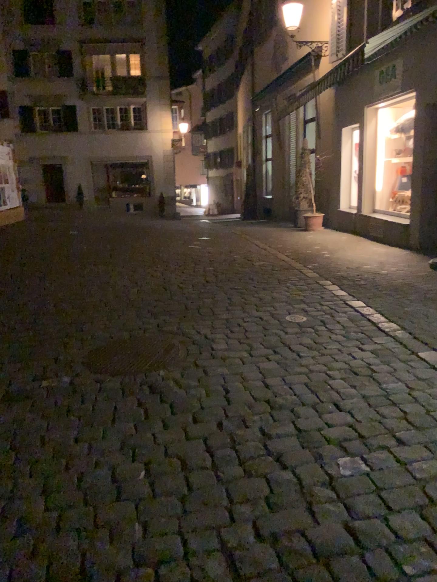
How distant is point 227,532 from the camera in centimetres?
186

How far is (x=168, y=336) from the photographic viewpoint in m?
3.89

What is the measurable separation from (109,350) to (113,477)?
1518 mm

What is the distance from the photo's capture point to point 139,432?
2.56 meters

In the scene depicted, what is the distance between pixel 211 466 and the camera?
2.26 m

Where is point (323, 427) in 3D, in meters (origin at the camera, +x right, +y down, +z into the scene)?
(0.55, 0.75, 2.52)

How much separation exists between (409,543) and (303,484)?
478 millimetres

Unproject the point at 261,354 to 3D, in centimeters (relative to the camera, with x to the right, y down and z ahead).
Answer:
(32, 51, 352)

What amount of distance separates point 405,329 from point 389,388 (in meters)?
1.10

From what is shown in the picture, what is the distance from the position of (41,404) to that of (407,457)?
202 centimetres

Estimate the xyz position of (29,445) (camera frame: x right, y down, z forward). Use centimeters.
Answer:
(-95, 82, 244)

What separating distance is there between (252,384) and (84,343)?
1.46 metres

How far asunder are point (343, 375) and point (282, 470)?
1115 millimetres

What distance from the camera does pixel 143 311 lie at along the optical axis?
14.9 ft

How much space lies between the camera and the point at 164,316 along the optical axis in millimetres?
4410

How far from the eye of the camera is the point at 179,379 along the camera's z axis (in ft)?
10.3

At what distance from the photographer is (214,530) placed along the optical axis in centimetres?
187

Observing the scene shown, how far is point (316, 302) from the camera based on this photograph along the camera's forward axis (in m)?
4.75
